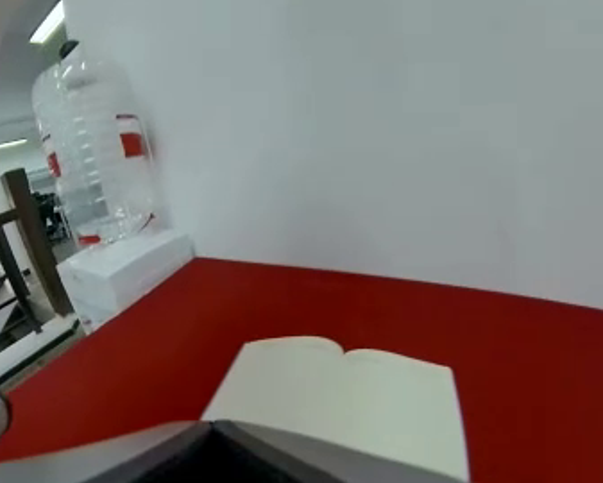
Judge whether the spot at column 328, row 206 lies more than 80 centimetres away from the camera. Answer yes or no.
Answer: no
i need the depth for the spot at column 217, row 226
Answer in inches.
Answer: 26.9 inches
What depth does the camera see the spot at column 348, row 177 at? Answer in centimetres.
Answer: 55.2 centimetres
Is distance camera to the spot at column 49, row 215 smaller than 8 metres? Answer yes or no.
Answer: yes
